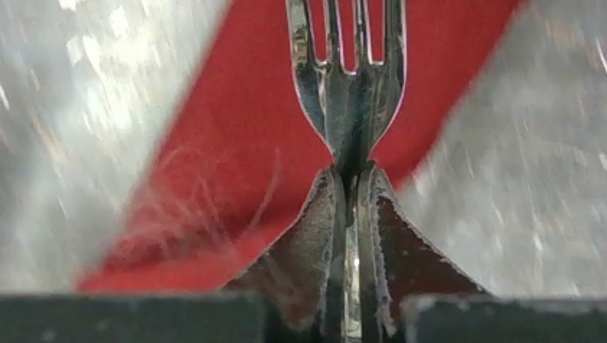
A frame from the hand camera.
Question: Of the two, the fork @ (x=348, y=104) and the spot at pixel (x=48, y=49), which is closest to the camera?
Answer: fork @ (x=348, y=104)

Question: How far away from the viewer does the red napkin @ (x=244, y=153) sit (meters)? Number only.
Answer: 0.261

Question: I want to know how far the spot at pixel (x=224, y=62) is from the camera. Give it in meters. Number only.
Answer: 0.249

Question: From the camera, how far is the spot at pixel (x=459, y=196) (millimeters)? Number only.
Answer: 262

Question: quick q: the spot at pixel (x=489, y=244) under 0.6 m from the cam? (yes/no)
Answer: yes

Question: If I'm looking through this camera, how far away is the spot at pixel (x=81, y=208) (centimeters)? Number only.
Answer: 27.8

